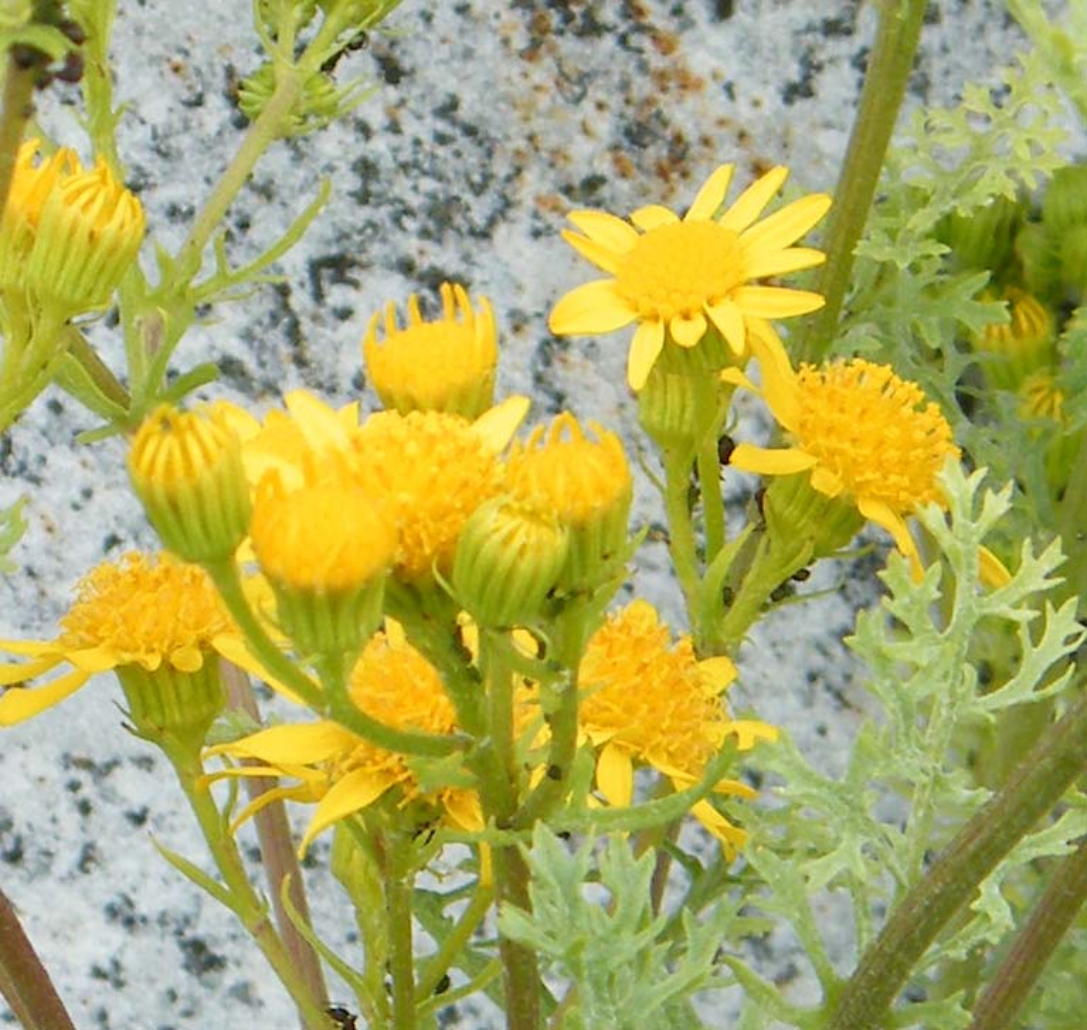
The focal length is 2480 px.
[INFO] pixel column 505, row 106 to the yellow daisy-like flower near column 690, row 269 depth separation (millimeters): 48
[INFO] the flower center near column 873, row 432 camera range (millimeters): 157
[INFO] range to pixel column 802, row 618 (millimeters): 221
